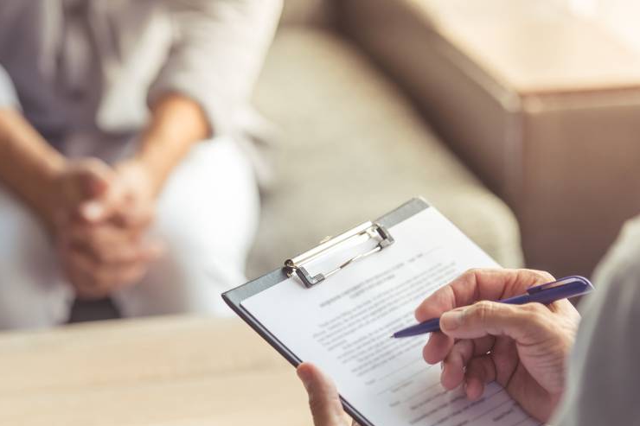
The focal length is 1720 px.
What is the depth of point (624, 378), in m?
0.788
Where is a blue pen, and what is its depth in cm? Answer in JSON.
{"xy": [529, 296], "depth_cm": 115.5}
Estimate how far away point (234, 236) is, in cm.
196.2
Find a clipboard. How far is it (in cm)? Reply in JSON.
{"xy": [310, 280], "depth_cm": 118.2}
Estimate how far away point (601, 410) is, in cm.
79.7
